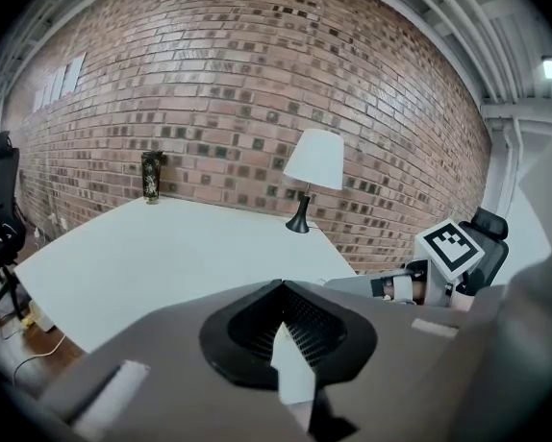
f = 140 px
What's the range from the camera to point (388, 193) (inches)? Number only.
27.3
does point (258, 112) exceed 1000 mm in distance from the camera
nope
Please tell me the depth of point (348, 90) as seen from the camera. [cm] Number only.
47.4
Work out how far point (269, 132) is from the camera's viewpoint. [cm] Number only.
53.3
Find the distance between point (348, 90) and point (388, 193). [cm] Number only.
59.0
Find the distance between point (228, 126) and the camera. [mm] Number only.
508
